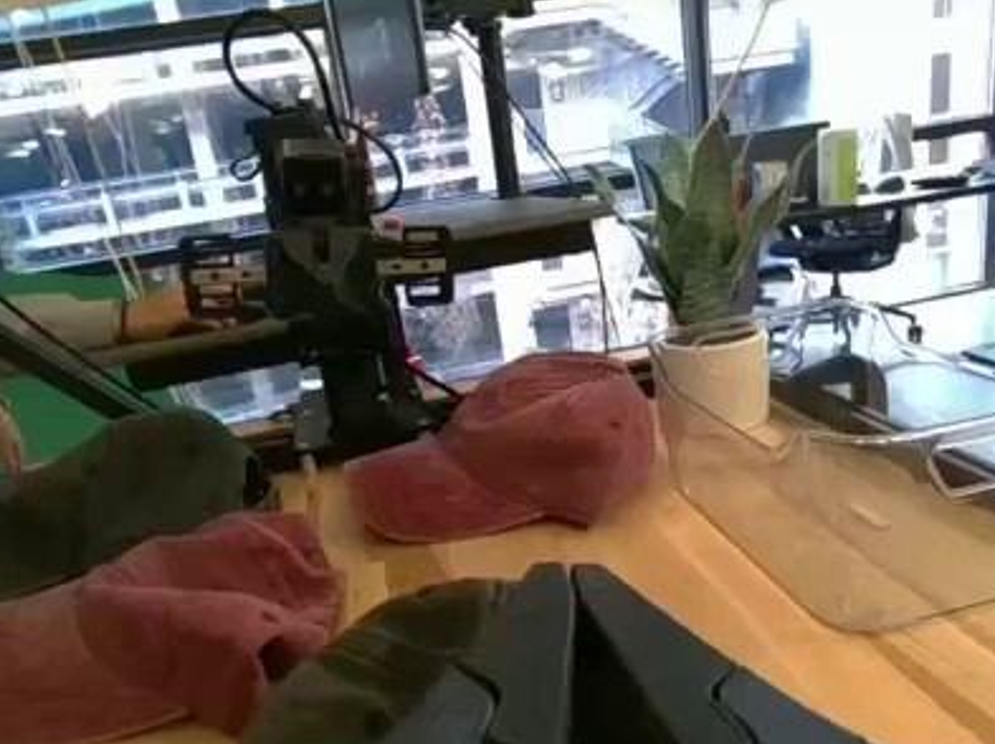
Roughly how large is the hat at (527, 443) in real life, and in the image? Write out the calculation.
Physical size ~ 22.5 cm
Opposite edges: (351, 463), (653, 429)
Size in pixels = sqrt((653 - 351)**2 + (463 - 429)**2) = 304 px
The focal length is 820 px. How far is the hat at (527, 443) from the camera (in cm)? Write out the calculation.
Depth = focal length * physical size / size in pixels = 820 * 22.5 / 304 = 60.7 cm
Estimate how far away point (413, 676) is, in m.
0.28
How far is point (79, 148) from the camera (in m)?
2.94
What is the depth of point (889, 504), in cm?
38.0
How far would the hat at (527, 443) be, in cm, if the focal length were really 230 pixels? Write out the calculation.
Depth = focal length * physical size / size in pixels = 230 * 22.5 / 304 = 17.0 cm
